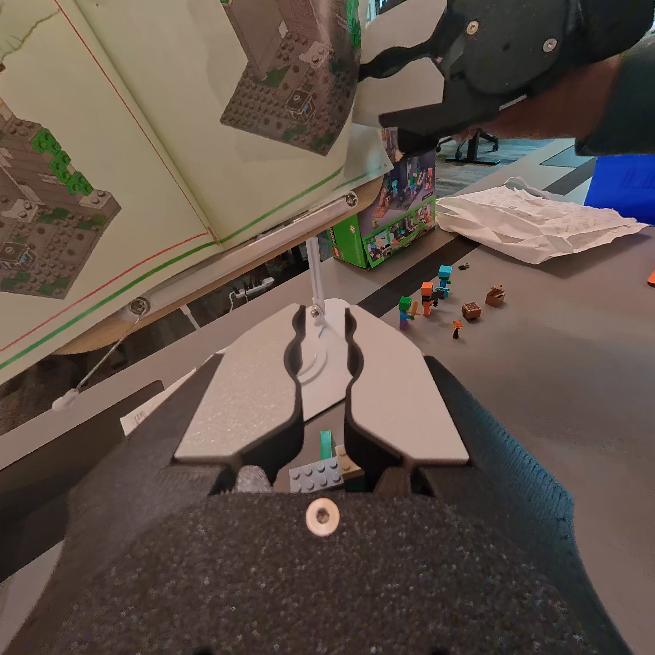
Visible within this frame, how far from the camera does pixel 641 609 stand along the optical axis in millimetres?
160

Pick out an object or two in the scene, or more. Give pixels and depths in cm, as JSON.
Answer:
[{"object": "green lego box", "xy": [386, 227], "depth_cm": 45.5}, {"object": "instruction booklet", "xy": [142, 142], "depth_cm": 17.1}, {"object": "blue bin", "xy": [620, 188], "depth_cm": 42.4}, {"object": "white stand", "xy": [320, 358], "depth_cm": 33.6}, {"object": "crumpled white paper bag", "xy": [531, 223], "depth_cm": 39.9}]

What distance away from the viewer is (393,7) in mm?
172

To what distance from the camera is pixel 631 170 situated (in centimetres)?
40.3

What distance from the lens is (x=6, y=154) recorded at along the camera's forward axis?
0.467 feet

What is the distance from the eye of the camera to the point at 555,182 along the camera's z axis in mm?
609

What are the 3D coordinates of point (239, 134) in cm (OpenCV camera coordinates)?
(-6.4, -14.1, 20.1)

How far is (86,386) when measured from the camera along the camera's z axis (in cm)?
146.2

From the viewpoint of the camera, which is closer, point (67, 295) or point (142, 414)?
point (67, 295)

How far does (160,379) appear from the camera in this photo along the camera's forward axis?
1.226 ft

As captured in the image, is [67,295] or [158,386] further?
[158,386]

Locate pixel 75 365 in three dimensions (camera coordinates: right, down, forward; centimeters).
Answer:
(-146.2, 22.2, 159.2)

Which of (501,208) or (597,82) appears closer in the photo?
(597,82)

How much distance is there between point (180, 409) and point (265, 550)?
0.043 meters

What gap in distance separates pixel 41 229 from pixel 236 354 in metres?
0.154

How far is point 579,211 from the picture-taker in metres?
0.451

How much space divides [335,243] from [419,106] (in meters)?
0.319

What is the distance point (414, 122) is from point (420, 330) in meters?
0.227
